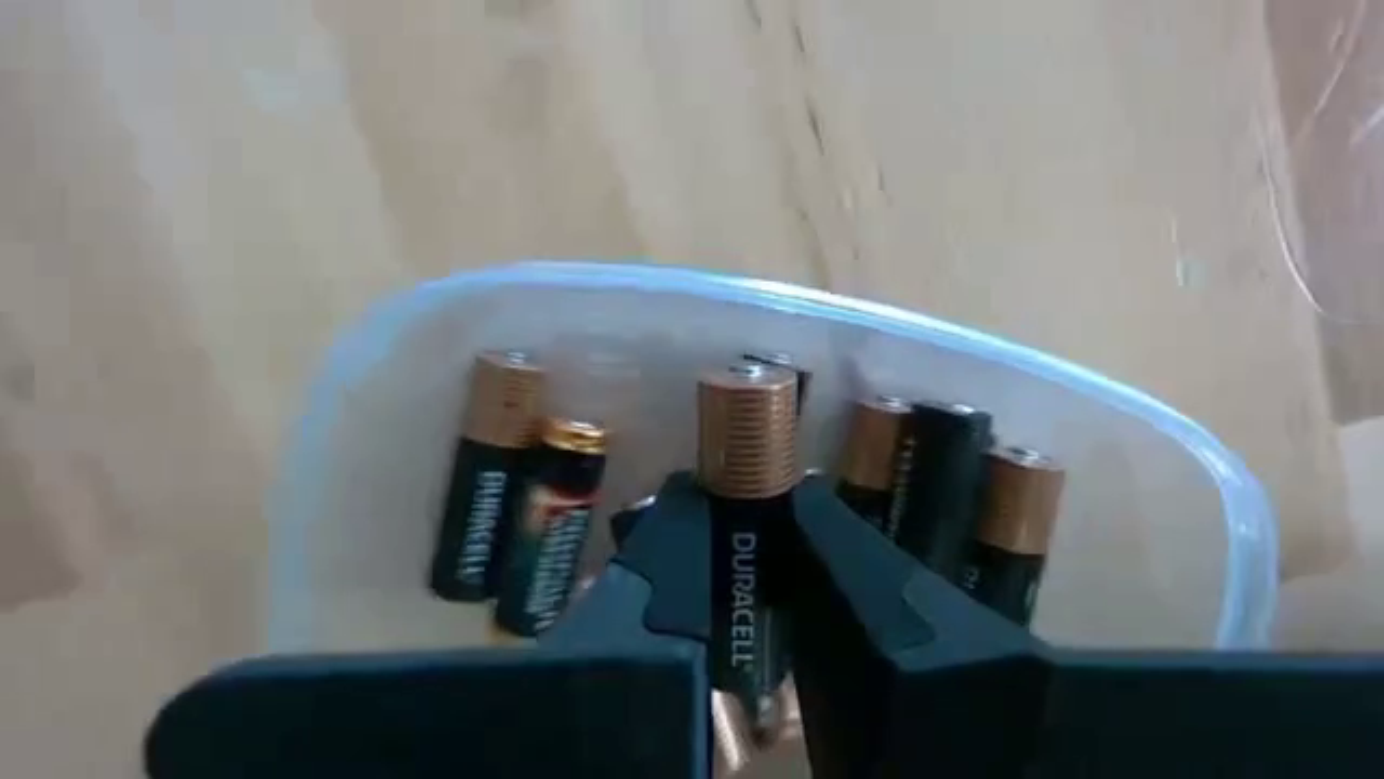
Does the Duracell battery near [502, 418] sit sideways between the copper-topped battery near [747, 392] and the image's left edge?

yes

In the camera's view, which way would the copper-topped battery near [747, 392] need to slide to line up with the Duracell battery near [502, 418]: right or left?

left

